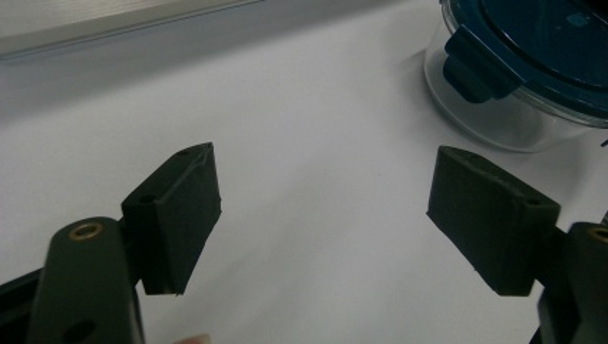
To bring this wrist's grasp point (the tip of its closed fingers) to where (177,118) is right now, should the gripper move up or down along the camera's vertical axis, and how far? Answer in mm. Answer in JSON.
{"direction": "up", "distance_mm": 28}

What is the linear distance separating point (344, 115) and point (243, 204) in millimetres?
99

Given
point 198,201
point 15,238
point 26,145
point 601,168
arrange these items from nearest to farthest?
1. point 198,201
2. point 15,238
3. point 26,145
4. point 601,168

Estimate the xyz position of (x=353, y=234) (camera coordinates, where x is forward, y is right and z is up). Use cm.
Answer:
(17.3, 2.7, -3.5)

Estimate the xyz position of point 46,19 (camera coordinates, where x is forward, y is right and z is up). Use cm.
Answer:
(18.5, -15.4, 9.1)

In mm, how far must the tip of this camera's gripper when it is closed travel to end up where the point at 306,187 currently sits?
75

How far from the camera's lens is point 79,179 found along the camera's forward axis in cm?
15.3

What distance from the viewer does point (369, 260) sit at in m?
0.17

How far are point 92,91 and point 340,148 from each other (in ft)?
0.50

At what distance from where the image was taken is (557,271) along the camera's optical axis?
0.07 m

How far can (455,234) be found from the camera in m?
0.10

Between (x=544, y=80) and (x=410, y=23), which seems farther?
(x=410, y=23)

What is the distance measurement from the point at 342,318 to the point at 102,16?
22.9cm

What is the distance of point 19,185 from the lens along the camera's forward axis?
145mm

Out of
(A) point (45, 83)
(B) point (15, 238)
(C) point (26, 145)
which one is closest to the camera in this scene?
(B) point (15, 238)

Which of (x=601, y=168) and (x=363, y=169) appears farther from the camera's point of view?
(x=601, y=168)

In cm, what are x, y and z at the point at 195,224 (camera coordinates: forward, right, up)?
(8.6, -3.0, -1.4)

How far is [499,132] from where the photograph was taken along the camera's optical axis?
0.23 m

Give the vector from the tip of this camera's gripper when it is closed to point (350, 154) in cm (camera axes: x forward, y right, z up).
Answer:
(9.5, 2.5, 0.7)

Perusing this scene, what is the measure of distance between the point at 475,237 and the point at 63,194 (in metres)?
0.17

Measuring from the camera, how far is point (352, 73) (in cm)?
24.5

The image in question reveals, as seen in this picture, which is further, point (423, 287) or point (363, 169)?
point (363, 169)

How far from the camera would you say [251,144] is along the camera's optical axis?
188 mm

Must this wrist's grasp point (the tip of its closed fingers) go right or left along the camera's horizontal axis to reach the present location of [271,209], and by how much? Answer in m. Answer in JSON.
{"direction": "left", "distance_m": 0.022}

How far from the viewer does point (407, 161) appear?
21.2 cm

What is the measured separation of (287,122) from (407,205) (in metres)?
0.09

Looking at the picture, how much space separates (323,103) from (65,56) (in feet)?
0.54
